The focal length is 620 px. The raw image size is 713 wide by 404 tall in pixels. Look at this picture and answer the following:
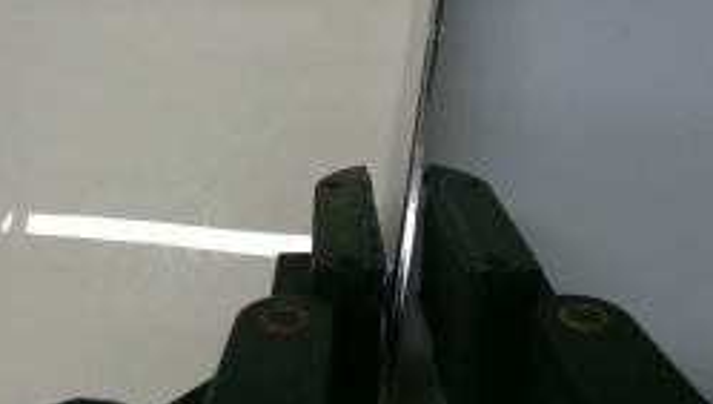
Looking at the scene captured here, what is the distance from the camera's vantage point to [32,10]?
0.495ft

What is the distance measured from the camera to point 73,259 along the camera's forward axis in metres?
0.132

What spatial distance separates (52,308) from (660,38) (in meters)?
0.133

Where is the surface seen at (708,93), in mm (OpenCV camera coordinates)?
(63, -20, 112)

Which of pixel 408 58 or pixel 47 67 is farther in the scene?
pixel 47 67

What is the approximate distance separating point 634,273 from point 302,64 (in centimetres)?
7.5

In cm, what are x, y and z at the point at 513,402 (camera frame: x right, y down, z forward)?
(1.9, 2.4, 7.7)

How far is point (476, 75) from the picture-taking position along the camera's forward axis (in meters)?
0.122

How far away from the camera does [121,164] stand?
135mm

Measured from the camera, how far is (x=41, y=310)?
131 millimetres

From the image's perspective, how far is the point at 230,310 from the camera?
11.8cm

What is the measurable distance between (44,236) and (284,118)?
6.0 centimetres

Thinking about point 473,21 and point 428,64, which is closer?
point 428,64

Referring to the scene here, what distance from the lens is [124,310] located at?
0.415ft

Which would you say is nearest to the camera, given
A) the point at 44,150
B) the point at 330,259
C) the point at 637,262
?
the point at 330,259

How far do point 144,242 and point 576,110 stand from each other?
0.090 meters

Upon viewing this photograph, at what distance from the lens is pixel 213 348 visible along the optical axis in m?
0.116

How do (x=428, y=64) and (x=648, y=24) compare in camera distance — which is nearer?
(x=428, y=64)

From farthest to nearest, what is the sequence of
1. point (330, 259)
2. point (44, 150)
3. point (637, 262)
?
point (44, 150)
point (637, 262)
point (330, 259)

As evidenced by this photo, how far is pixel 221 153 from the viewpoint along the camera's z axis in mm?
130

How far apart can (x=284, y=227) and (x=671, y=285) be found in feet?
0.222

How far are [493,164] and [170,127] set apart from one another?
6.9cm

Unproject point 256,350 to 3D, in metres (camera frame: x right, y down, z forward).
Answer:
(-0.010, 0.015, 0.062)
